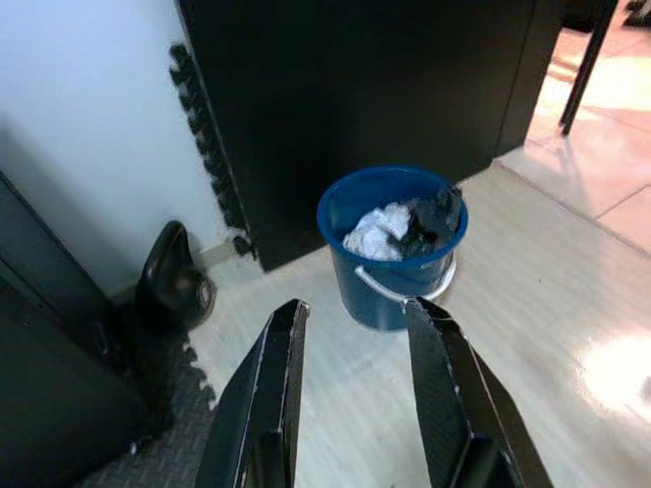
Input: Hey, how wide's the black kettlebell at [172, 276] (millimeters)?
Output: 160mm wide.
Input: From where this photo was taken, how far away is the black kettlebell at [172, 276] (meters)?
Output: Around 0.91m.
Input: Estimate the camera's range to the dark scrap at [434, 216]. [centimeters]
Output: That's 87cm.
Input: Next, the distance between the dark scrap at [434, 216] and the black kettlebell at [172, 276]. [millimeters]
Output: It's about 580mm.
